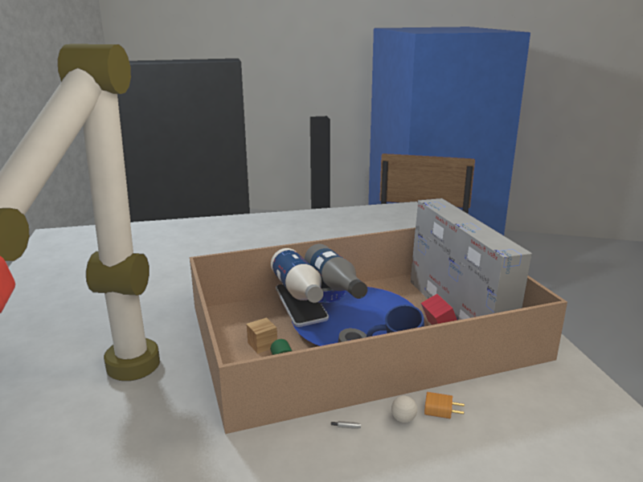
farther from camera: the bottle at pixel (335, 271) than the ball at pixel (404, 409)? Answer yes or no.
Yes

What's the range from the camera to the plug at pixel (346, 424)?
Close to 856 mm.

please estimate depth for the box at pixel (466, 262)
About 1059 mm.

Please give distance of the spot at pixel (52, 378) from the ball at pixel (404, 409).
approx 605 mm

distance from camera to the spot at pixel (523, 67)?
2700 mm.

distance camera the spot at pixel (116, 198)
The spot at pixel (116, 198) sits about 875 mm away.

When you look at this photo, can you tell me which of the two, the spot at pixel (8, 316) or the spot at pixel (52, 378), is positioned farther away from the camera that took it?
The spot at pixel (8, 316) lies farther out.

